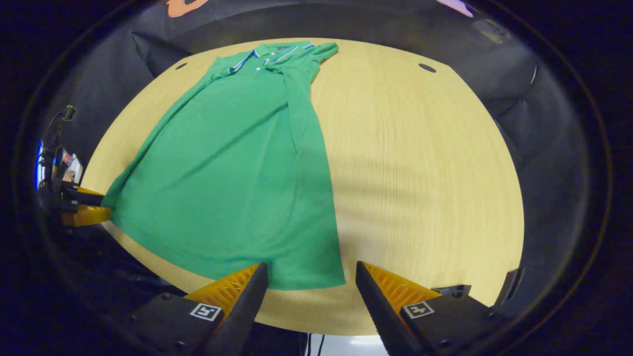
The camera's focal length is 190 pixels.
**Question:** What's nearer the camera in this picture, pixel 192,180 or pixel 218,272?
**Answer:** Closer: pixel 218,272

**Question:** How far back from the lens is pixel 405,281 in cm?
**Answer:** It's 9.7 cm away.

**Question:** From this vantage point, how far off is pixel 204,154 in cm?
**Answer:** It's about 20.3 cm away.

